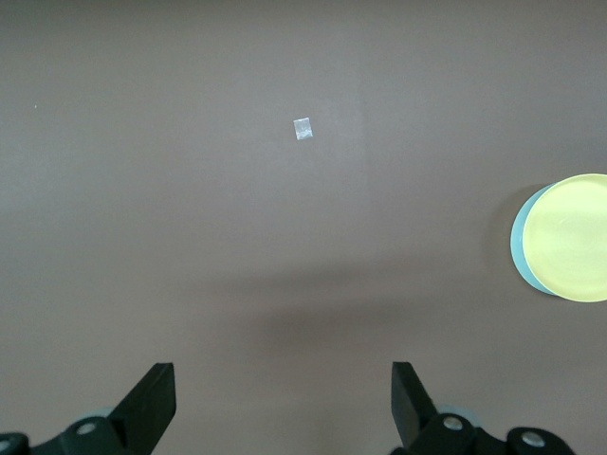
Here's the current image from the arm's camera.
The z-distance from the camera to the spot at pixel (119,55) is fifty-six centimetres.
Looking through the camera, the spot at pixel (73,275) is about sixty centimetres away.
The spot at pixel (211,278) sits fifty-nine centimetres from the camera.
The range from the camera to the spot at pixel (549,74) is fifty-three centimetres.
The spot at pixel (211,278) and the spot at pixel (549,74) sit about sixty centimetres from each other.
